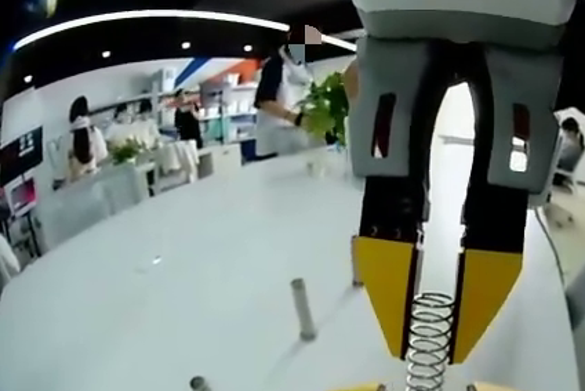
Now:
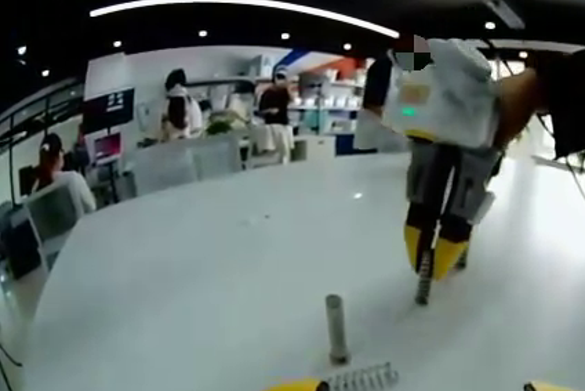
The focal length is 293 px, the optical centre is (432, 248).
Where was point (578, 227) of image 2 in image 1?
hidden
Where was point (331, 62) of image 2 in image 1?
[232, 67]
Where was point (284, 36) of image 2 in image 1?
[185, 45]
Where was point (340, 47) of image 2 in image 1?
[240, 50]
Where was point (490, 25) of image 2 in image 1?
hidden
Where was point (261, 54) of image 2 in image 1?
[162, 68]
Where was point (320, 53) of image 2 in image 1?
[221, 58]
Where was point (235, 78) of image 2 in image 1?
[138, 97]
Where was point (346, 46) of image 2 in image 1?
[247, 47]
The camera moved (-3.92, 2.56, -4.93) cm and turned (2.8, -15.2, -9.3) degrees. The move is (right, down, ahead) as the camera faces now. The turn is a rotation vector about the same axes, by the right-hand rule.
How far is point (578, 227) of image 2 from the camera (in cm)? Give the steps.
Match in image 1: hidden, so can't triangulate
Estimated depth: about 62.0 cm
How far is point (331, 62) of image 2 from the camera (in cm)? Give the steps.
Match in image 1: (232, 67)
Lens distortion: too large to triangulate
Estimated depth: about 427.7 cm
